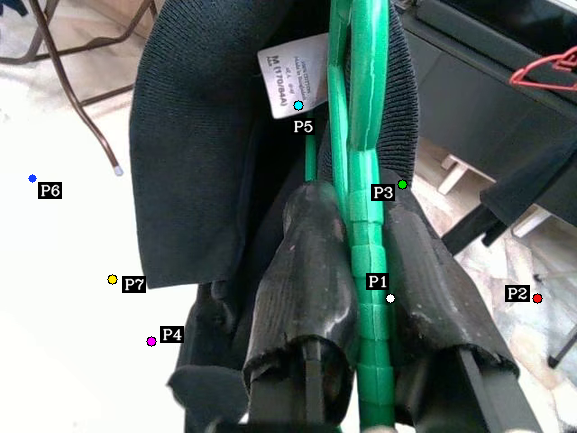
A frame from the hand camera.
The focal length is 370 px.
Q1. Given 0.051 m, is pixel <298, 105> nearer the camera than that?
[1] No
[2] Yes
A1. 1

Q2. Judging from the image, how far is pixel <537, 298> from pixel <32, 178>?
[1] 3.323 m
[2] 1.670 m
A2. 2

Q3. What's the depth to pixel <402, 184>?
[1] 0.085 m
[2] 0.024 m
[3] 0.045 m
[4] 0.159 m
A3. 1

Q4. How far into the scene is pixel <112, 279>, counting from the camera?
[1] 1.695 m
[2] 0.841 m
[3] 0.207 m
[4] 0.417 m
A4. 2

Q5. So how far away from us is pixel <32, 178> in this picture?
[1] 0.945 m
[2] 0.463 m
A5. 1

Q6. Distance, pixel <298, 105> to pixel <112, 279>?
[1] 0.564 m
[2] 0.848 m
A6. 2

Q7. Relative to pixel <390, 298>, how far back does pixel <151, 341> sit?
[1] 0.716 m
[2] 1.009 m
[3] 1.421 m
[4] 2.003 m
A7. 1

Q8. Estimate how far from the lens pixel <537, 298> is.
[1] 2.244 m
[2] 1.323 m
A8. 2

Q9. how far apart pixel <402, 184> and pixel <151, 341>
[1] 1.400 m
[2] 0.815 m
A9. 2

